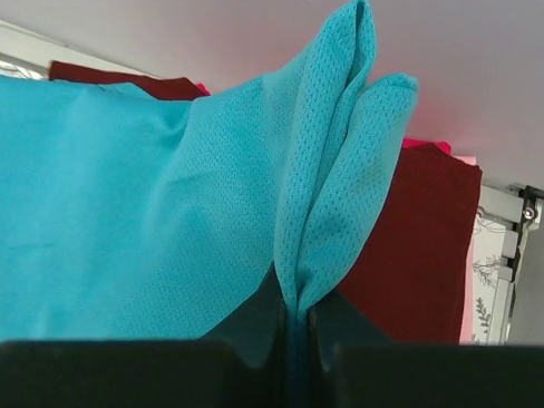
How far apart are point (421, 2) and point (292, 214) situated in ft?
0.426

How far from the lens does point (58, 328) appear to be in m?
0.186

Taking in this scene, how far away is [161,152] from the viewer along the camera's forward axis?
0.661 ft

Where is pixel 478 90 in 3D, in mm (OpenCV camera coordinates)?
(108, -59, 221)

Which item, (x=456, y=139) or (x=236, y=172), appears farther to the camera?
(x=456, y=139)

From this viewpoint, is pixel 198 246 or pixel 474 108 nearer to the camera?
pixel 198 246

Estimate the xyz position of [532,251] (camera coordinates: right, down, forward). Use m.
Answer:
(0.203, 0.037, 0.325)

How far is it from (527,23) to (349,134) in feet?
0.397

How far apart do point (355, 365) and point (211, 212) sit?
0.140 m

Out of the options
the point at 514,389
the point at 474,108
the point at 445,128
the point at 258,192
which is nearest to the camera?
the point at 514,389

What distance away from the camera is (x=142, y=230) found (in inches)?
7.39

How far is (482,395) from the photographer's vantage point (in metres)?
0.030

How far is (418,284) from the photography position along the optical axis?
23.5cm

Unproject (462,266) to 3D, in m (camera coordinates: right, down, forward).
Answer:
(0.106, 0.035, 0.237)

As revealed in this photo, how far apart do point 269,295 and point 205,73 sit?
227 mm

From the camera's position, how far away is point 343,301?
101 millimetres

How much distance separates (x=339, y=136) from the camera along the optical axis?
10.6cm

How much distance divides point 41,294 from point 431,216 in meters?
0.198

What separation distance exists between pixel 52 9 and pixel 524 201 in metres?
0.367

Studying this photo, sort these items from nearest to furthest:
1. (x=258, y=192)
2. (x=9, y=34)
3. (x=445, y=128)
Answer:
(x=258, y=192) < (x=445, y=128) < (x=9, y=34)

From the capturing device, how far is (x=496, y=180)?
0.326m

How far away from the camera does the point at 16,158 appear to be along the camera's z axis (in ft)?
0.695

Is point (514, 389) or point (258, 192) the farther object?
point (258, 192)
